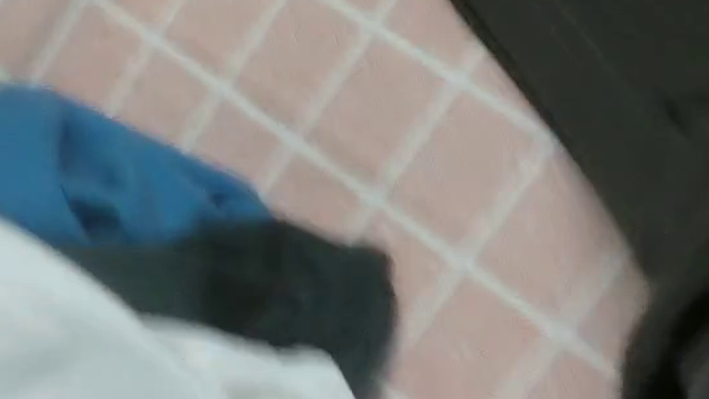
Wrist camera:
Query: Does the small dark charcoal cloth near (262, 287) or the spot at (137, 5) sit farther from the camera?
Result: the spot at (137, 5)
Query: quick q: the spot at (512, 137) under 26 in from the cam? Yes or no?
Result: yes
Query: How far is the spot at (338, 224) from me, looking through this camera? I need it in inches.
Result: ~15.2 in
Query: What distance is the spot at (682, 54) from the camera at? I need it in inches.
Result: ~13.5 in
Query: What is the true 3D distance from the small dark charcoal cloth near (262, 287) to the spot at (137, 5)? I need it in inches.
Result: ~6.2 in
